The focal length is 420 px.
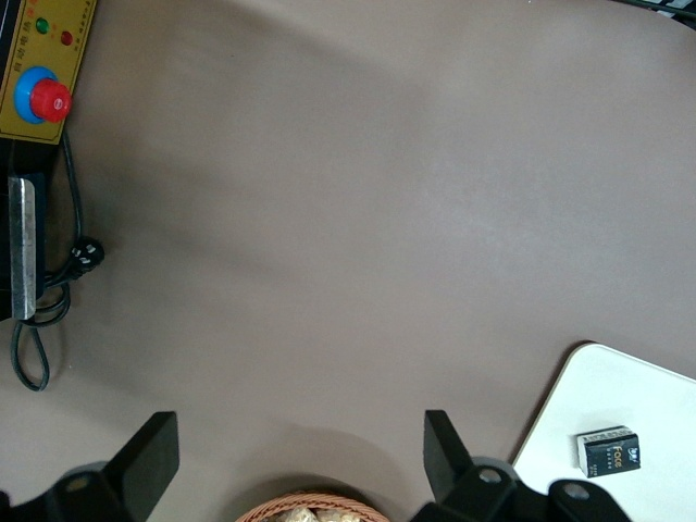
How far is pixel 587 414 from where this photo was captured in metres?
0.539

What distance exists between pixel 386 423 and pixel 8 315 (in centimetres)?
46.8

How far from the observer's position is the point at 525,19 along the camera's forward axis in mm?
464

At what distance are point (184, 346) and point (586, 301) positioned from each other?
0.509 meters

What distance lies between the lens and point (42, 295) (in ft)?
1.680

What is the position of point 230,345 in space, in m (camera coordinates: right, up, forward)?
(-0.155, -0.101, 0.539)

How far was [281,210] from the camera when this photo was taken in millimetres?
507

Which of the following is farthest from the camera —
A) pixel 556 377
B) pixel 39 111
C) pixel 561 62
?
pixel 556 377

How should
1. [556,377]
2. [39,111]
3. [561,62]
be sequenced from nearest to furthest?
[39,111] < [561,62] < [556,377]

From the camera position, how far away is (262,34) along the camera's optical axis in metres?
0.477

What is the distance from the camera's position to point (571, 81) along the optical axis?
47.5cm

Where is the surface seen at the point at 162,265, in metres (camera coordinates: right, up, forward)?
(-0.235, 0.001, 0.524)

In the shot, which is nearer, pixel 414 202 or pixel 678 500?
pixel 414 202

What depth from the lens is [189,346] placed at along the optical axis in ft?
1.775

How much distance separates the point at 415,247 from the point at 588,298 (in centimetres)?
22.3

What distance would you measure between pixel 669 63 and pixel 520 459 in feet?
1.667

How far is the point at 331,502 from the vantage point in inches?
20.96

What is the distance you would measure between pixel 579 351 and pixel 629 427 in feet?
0.435

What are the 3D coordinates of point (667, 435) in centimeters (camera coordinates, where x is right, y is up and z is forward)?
(41.2, -22.0, 54.7)

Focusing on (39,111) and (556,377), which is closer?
(39,111)

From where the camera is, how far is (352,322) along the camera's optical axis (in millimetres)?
529

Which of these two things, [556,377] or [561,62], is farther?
[556,377]

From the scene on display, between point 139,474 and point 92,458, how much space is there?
606 mm
